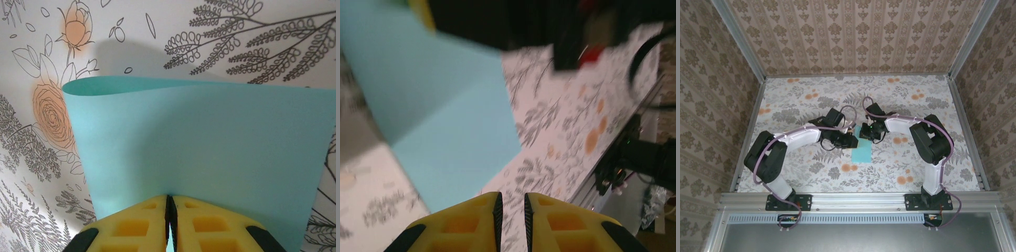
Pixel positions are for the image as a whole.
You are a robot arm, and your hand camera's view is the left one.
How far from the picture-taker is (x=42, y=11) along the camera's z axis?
0.095m

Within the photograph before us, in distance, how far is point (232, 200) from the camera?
7.6cm

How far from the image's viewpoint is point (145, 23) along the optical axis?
0.071 metres

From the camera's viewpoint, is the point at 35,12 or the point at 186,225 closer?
the point at 186,225

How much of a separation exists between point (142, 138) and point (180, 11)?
0.048 metres

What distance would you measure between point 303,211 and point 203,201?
0.111ft

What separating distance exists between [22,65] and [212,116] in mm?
116

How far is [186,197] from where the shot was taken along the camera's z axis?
0.280ft

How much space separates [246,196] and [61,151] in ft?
0.360

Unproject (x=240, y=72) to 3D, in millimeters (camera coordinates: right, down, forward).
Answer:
(21, -16, 61)

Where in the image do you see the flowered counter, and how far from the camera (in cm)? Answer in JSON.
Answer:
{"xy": [236, 31], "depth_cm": 5.8}

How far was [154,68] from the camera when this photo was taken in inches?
2.96

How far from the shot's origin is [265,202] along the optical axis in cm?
7.0

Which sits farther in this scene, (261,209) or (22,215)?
(22,215)

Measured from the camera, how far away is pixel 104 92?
0.281 ft

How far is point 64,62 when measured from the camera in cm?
9.9

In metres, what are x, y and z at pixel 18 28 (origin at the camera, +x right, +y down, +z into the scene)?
(-0.081, -0.052, 0.108)
